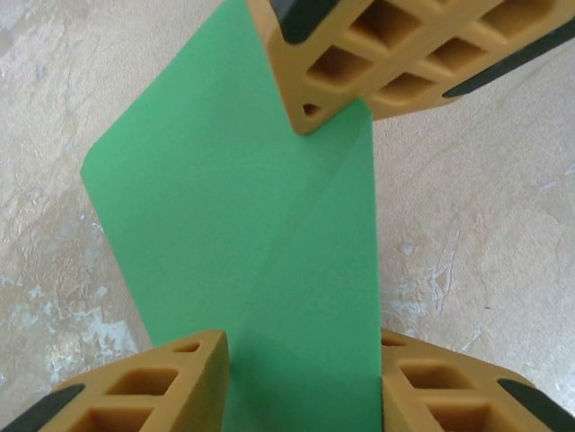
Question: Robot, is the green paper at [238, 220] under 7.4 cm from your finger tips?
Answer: Yes.

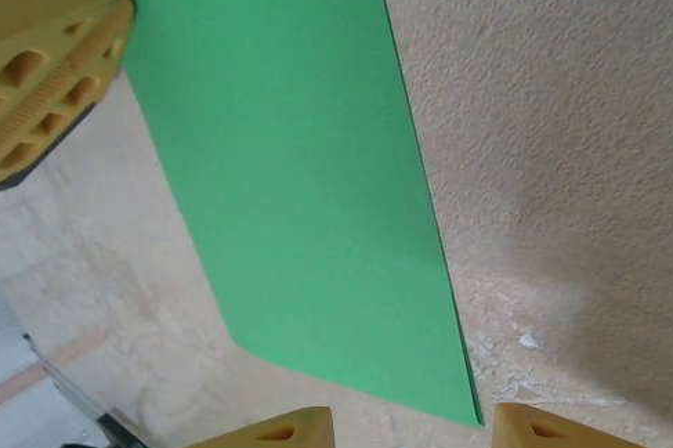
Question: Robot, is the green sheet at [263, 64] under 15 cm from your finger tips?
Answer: Yes.

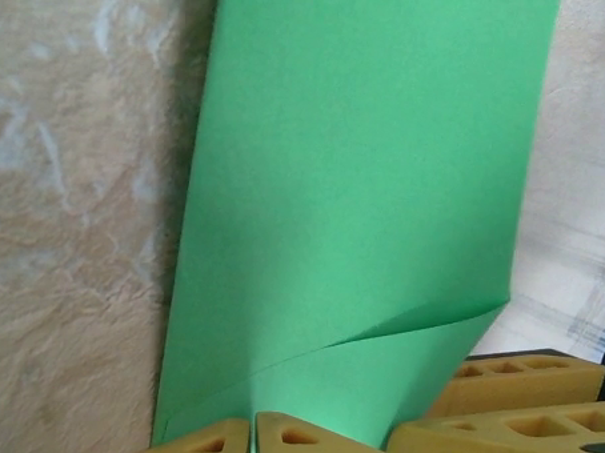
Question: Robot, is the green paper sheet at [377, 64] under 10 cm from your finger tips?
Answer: Yes.

